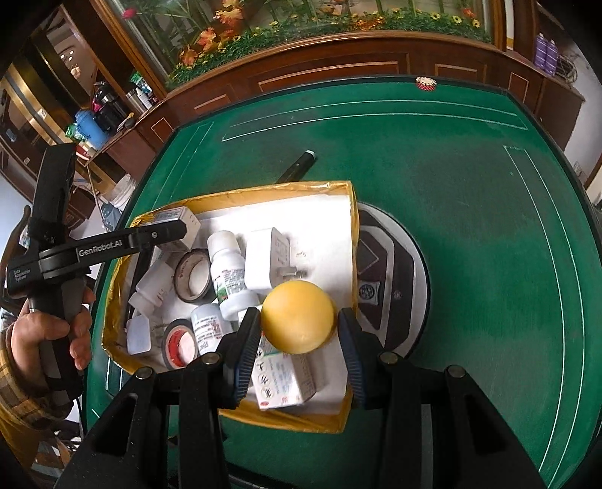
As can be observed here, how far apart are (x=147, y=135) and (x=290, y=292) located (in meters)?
1.47

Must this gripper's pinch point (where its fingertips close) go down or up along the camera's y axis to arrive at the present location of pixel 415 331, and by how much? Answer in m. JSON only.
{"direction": "down", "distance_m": 0.026}

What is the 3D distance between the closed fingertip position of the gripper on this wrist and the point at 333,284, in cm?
6.1

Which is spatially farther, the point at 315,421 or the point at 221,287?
the point at 221,287

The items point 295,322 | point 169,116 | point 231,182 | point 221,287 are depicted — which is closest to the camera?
point 295,322

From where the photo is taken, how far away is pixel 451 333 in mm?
149

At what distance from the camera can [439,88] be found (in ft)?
0.94

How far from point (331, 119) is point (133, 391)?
0.37 metres

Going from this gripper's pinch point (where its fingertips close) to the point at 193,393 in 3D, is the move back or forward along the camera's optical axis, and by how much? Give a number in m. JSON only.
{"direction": "back", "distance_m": 0.075}

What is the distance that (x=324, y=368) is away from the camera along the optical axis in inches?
6.38

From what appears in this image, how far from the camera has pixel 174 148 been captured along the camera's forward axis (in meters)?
0.43

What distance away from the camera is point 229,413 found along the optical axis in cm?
12.9

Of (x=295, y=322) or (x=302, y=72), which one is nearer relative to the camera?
(x=295, y=322)

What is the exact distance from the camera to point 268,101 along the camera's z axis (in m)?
0.39

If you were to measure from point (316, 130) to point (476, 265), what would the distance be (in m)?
0.27

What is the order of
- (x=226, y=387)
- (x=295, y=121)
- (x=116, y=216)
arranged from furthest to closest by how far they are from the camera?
1. (x=116, y=216)
2. (x=295, y=121)
3. (x=226, y=387)

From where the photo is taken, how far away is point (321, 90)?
1.196ft

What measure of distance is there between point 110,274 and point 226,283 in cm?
31.6

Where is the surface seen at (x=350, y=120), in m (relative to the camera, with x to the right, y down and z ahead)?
(0.075, -0.194, 0.294)

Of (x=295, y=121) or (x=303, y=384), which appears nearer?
(x=303, y=384)

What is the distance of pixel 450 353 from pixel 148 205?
487 millimetres

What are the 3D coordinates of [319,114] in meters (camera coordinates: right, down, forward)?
(0.030, -0.221, 0.321)

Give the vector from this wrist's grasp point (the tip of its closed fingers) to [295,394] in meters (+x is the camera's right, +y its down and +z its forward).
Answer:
(-0.004, 0.056, 0.001)

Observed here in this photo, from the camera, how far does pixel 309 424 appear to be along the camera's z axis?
0.12m

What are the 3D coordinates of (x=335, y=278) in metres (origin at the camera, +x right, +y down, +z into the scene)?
(0.028, 0.021, 0.184)

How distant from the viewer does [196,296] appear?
0.666ft

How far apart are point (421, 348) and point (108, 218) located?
222.0cm
